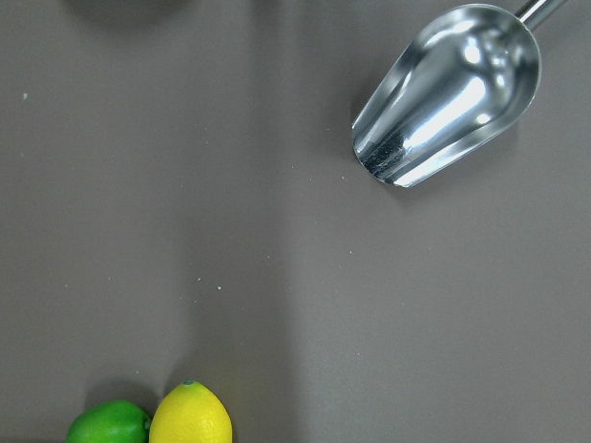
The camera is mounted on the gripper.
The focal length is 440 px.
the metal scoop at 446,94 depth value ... 13.3 inches.
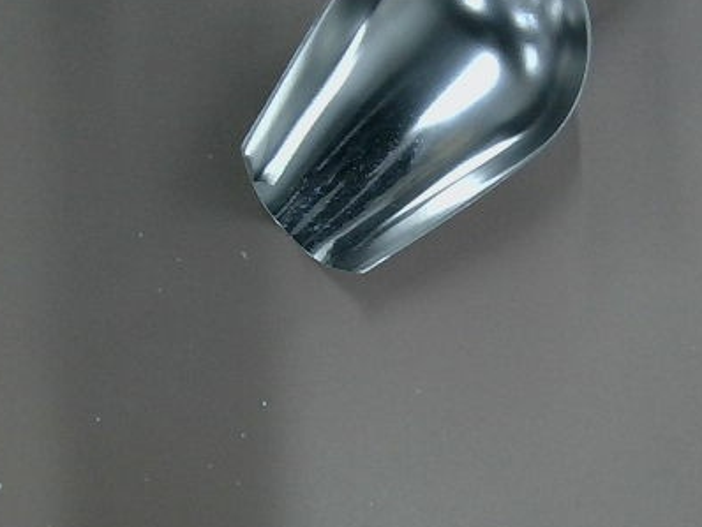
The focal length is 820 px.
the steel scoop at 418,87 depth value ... 12.4 inches.
